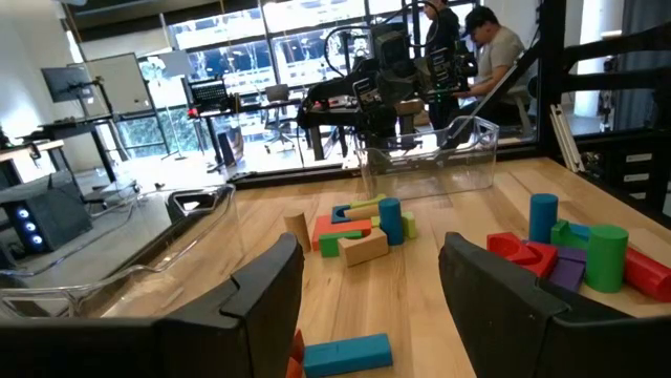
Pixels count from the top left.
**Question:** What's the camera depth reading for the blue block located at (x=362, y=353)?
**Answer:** 275 millimeters

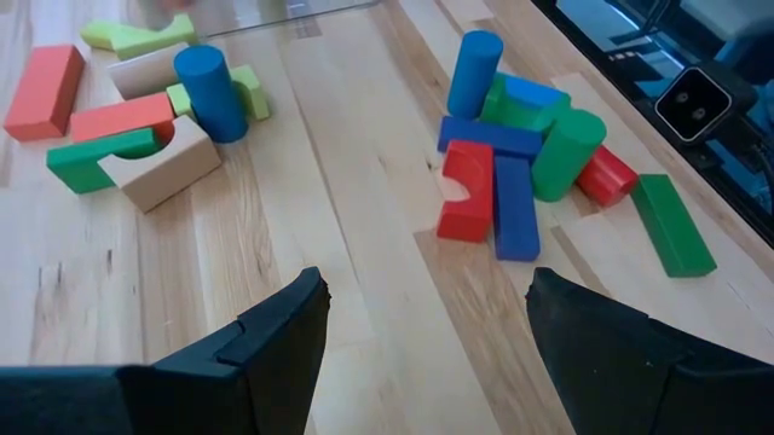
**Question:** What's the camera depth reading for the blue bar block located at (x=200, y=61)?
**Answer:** 244 millimeters

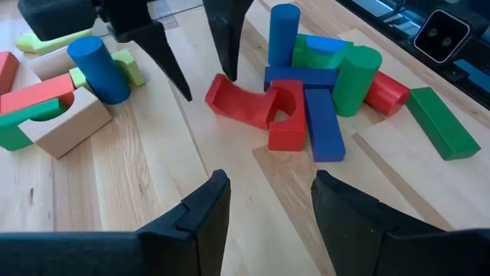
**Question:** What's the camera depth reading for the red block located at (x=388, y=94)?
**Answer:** 225 millimeters

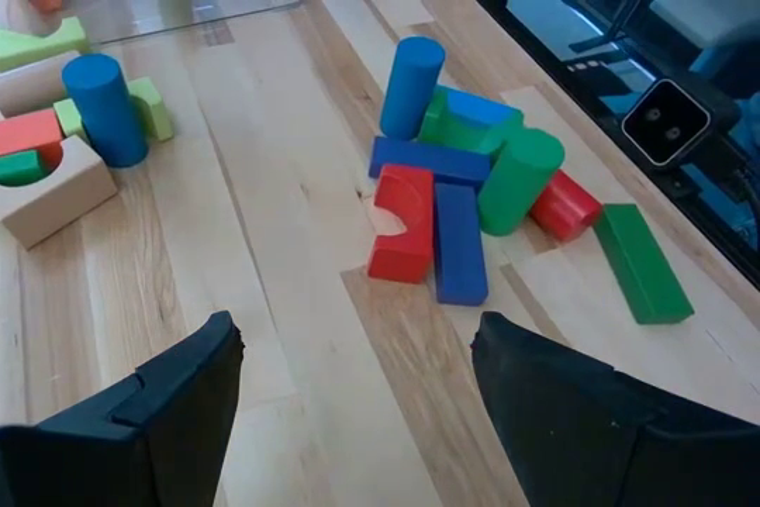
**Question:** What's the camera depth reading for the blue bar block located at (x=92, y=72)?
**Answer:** 244 millimeters

